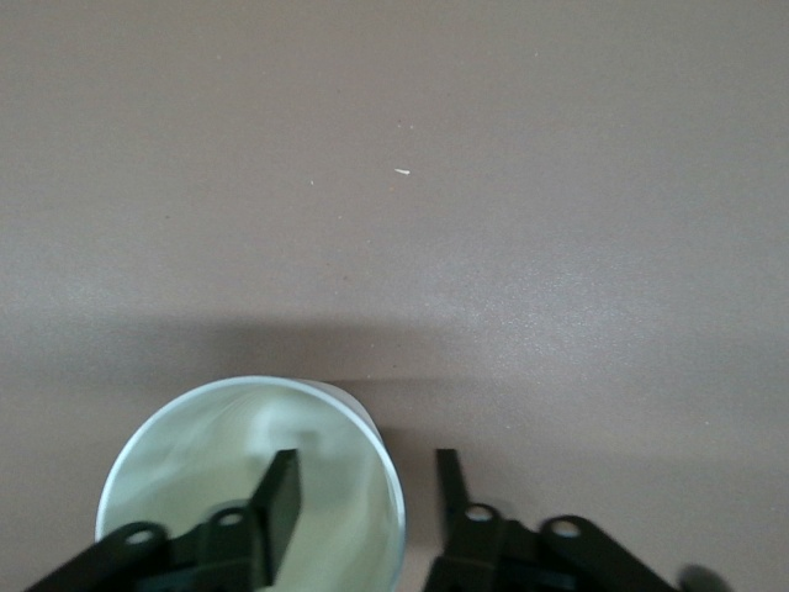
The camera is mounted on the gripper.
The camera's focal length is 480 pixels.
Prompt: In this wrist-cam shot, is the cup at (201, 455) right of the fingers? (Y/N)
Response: N.

